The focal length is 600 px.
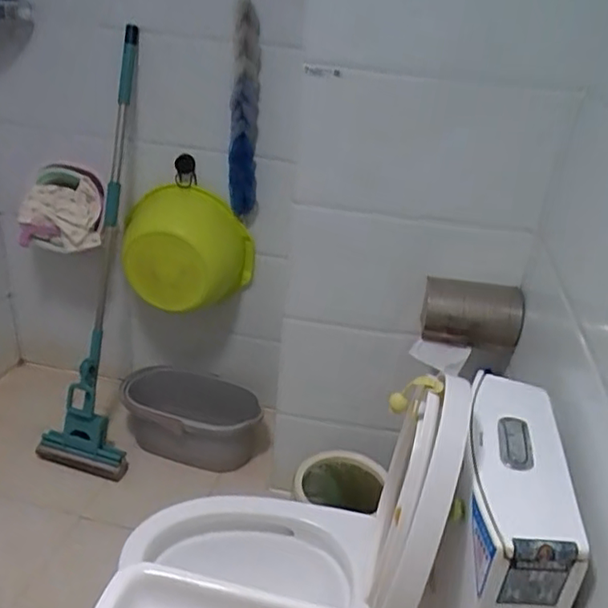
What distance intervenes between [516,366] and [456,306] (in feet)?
0.621

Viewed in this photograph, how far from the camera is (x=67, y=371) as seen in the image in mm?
2095

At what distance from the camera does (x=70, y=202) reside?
1.755 m

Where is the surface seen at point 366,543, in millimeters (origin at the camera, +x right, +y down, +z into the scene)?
(118, 450, 1134)

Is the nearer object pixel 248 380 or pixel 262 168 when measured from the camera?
pixel 262 168

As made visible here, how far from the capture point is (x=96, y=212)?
1.728 metres

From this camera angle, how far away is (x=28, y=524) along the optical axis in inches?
66.26

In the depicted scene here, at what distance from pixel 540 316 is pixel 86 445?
4.200 ft

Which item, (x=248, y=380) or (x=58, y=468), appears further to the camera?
(x=248, y=380)

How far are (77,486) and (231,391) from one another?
51.5cm

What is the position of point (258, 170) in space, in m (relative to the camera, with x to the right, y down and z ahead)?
(-0.124, -0.364, 1.646)

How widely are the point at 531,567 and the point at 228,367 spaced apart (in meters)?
1.421

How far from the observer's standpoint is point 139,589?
550mm

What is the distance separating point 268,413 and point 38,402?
80.0 centimetres

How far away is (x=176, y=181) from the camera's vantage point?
1.741 meters

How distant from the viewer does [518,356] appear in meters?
1.343

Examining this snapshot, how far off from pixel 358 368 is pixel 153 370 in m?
0.746

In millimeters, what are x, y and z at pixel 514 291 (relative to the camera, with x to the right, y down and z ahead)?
(481, -28, 1378)

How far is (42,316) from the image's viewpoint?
2084 millimetres

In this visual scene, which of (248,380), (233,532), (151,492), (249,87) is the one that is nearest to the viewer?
(233,532)

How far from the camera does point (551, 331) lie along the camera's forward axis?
1290mm

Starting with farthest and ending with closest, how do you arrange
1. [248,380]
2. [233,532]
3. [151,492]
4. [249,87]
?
[248,380] > [151,492] > [249,87] > [233,532]

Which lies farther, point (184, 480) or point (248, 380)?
point (248, 380)
